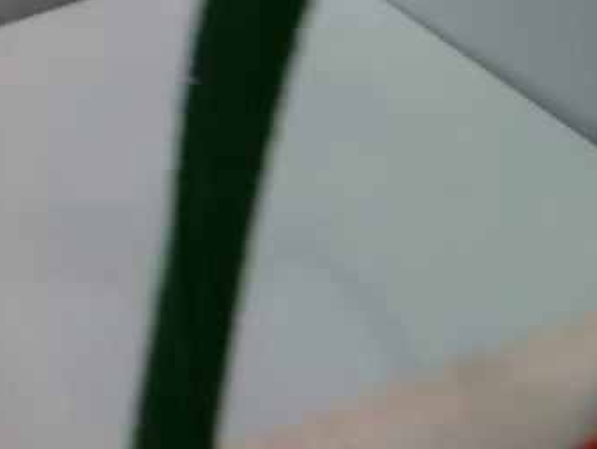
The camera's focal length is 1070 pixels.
Please tell me the depth of point [352, 82] as seen from the camera. (Unit: millimeters) Roughly is fine. Just the number. 610
depth of point [555, 179]
(Unit: millimeters) Roughly is fine. Just the number. 518
How far from point [555, 179] is point [94, 34]? (Unit: millimeters) Roughly is fine. Just the number. 320
I want to know how far point [52, 400] is from point [368, 273]. (Unit: millimeters) Roughly is fine. Just the number. 143
What distance separates point [260, 329] from the camera? (Unit: millimeters) Roughly is fine. Just the number. 465
